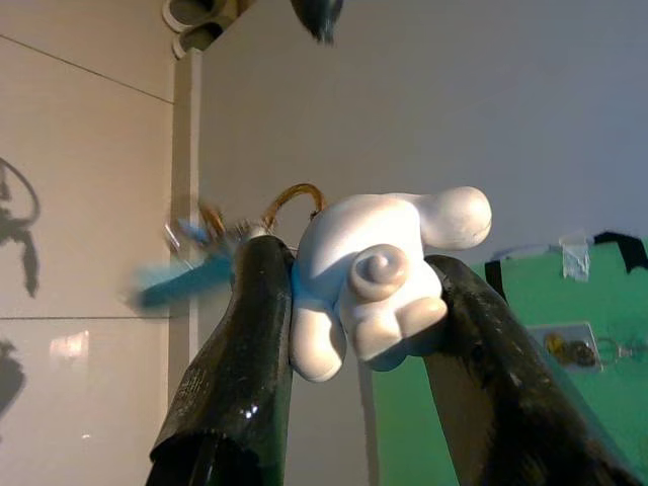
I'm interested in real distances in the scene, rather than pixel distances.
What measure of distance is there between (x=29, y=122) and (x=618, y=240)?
100.9cm

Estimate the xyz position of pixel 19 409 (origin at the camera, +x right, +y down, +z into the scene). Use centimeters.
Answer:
(-55.2, 30.8, 75.9)

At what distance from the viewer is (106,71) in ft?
3.202

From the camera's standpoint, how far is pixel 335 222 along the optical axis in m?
0.085

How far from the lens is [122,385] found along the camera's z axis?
0.868 m

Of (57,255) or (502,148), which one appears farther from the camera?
(57,255)

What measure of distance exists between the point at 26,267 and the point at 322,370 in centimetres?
91.3

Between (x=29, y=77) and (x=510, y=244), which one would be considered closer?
(x=510, y=244)

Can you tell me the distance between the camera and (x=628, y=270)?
38.2 cm

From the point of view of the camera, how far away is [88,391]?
0.830 meters

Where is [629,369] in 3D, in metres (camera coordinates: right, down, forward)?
(0.273, 0.114, 0.369)

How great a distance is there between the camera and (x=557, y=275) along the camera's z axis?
16.61 inches

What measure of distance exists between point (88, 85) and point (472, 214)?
3.541 ft

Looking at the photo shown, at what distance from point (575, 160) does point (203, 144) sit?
0.821 metres

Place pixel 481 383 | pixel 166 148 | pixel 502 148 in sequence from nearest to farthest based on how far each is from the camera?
pixel 481 383 → pixel 502 148 → pixel 166 148

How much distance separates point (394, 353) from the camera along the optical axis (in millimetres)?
80

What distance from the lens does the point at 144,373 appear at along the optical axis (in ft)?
2.952

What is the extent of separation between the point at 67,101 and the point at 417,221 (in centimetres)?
103.6

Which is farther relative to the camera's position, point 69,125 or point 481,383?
point 69,125

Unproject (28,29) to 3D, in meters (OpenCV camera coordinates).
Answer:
(-0.622, -0.446, 0.880)

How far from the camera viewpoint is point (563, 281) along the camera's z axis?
41.7 centimetres

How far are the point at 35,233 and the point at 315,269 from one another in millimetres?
919

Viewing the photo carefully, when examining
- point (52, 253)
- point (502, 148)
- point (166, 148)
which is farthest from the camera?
point (166, 148)
